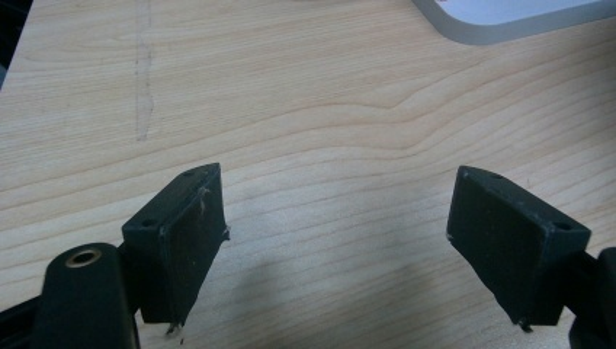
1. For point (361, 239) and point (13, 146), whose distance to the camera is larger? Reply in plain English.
My answer is point (13, 146).
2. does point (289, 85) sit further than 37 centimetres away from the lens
No
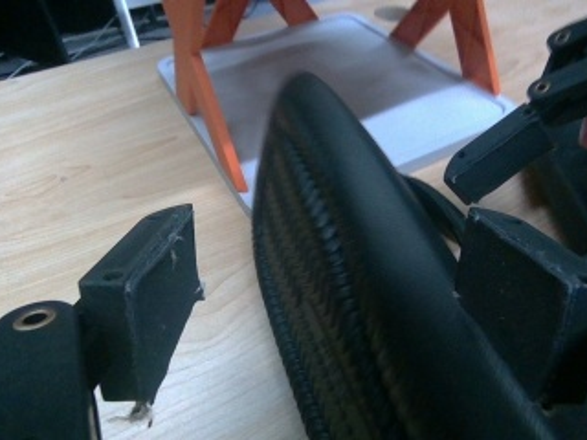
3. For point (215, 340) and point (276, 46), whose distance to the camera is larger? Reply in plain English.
My answer is point (276, 46).
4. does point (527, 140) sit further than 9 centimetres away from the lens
Yes
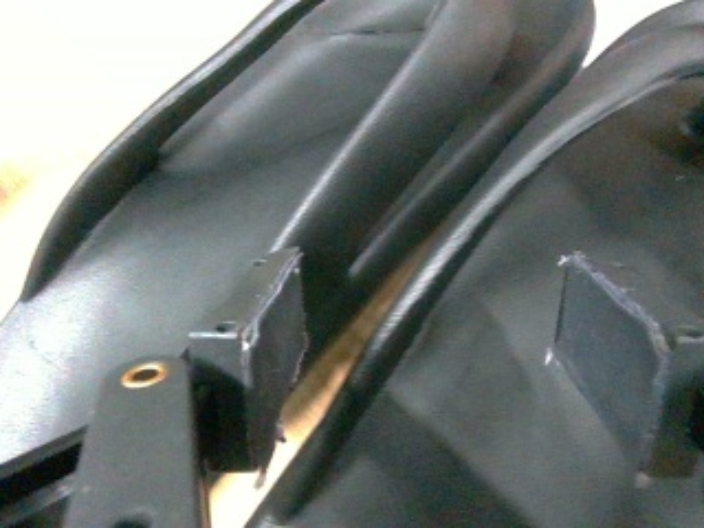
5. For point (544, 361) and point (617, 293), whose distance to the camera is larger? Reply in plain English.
My answer is point (544, 361).
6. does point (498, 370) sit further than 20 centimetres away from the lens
No
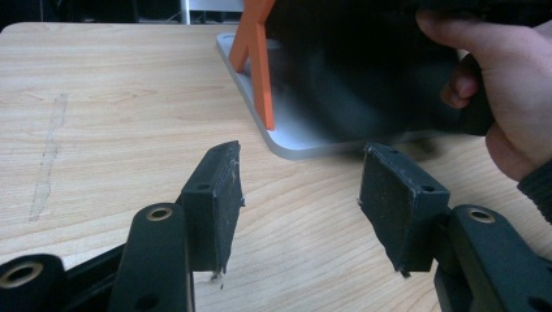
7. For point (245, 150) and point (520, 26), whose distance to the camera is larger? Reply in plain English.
My answer is point (245, 150).
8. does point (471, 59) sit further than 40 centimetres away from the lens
No
